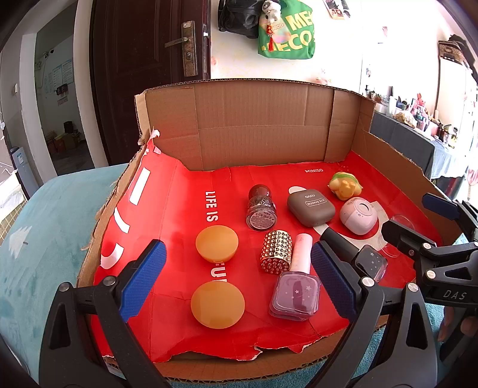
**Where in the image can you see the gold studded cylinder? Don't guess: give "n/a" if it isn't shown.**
x=276, y=251

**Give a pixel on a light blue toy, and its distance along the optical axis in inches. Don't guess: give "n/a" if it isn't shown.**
n/a

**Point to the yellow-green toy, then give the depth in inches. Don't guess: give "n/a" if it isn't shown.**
x=345, y=185, 8.1 in

